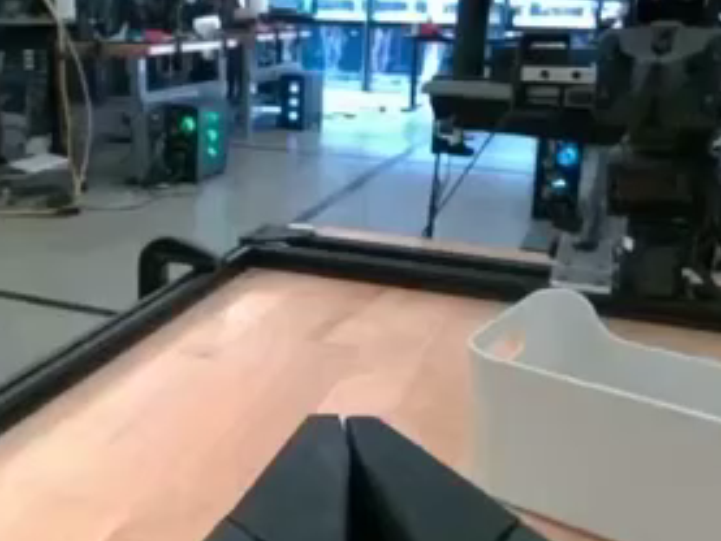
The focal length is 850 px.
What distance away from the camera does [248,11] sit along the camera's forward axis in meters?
4.878

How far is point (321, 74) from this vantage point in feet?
15.937

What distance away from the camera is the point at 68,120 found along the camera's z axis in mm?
3946

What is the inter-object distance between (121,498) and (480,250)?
1.760 feet

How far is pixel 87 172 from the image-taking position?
4.284 meters

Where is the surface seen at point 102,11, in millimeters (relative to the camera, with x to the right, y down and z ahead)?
(-1292, -1293, 4120)

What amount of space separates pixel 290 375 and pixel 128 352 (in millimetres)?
128

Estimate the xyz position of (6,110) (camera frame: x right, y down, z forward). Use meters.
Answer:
(-1.782, -0.806, 4.080)

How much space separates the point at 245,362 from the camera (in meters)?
0.621

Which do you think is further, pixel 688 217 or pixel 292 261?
pixel 292 261

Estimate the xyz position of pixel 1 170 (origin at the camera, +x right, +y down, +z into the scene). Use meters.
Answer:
(-1.736, -0.485, 3.908)

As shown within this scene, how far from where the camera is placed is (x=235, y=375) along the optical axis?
59.5 cm

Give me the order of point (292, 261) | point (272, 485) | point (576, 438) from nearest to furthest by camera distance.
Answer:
point (272, 485), point (576, 438), point (292, 261)

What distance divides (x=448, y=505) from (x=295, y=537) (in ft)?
0.052

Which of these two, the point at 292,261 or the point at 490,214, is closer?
the point at 292,261

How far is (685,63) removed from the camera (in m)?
0.530

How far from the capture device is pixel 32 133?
4119 mm

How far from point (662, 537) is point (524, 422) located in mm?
83

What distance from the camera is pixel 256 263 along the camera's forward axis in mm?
839

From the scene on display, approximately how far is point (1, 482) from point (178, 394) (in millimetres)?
144

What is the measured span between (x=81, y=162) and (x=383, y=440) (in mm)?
4287

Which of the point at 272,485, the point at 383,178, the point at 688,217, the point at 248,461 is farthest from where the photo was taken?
the point at 383,178

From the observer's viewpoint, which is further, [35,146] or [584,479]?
[35,146]
